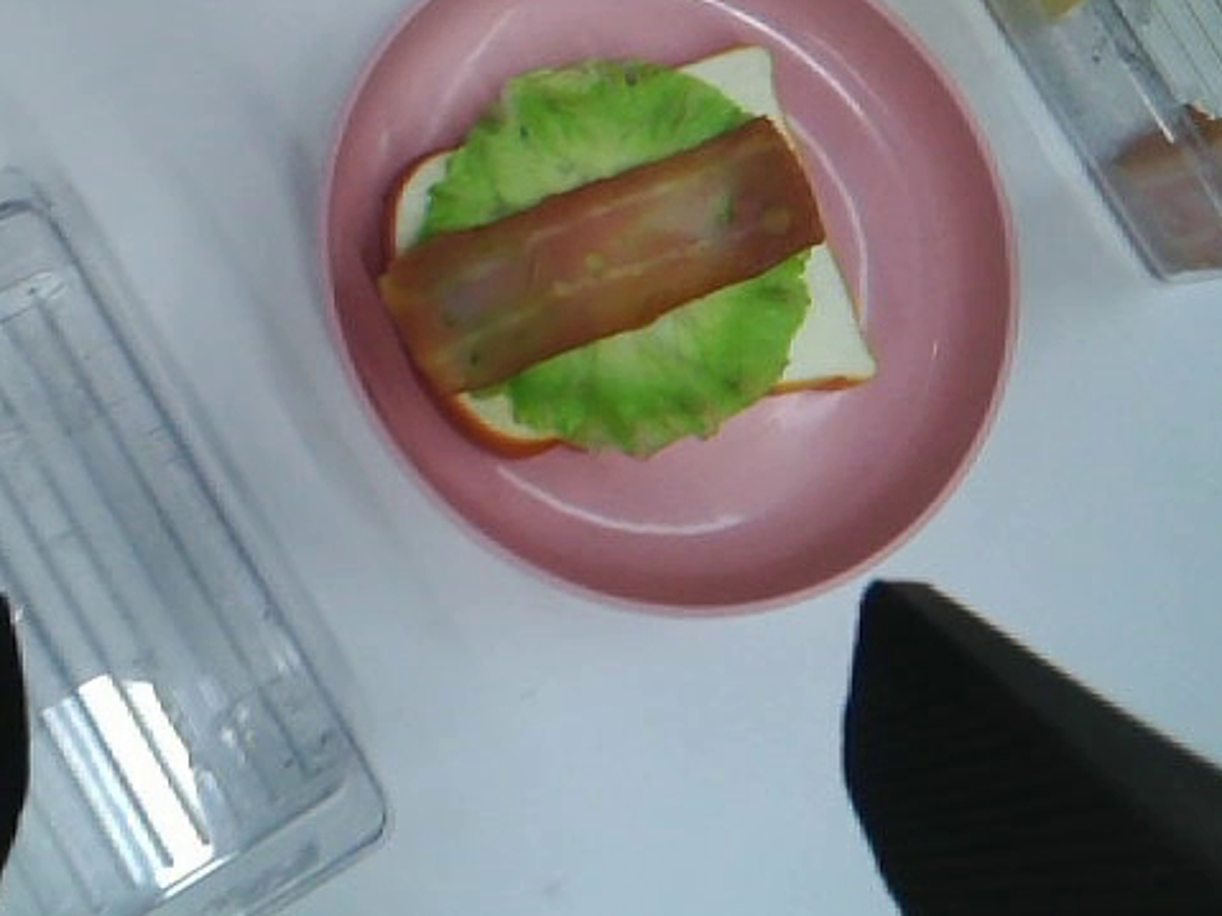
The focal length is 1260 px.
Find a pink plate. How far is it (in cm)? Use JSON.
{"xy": [764, 514], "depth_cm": 38.0}
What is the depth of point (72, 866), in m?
0.35
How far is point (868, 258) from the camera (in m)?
0.40
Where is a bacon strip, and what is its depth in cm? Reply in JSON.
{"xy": [595, 261], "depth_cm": 35.6}
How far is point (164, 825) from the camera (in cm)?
35.1
